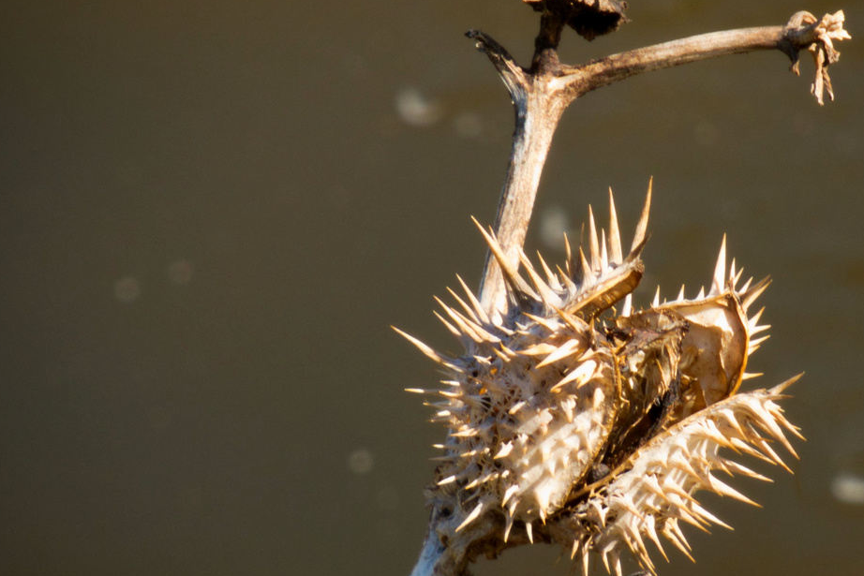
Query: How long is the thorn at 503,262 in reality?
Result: 1.3 centimetres
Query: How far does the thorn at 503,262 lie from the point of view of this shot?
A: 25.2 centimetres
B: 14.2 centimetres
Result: B
